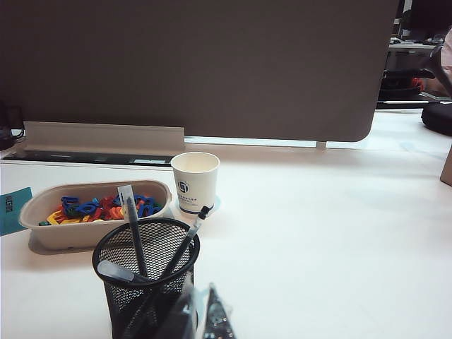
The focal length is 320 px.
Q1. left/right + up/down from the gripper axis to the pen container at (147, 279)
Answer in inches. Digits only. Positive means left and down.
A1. [+2.5, +5.4]

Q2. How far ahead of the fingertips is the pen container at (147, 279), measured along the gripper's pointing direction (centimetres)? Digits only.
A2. 11.8

